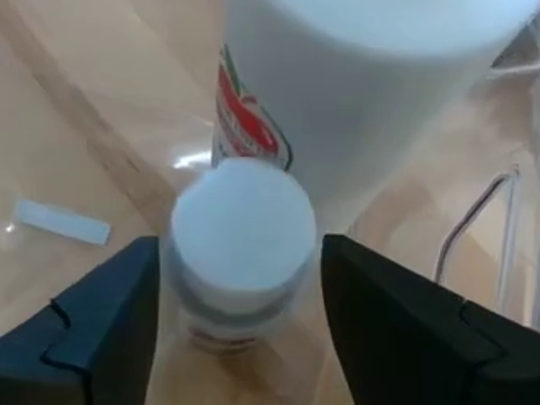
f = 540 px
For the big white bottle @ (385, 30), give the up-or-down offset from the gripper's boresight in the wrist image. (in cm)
4.8 up
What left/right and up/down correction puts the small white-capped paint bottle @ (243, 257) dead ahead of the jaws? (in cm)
0.3 to the left; 0.6 up
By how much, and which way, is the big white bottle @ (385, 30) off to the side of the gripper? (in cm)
1.5 to the right
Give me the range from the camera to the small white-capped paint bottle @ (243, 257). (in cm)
9.9
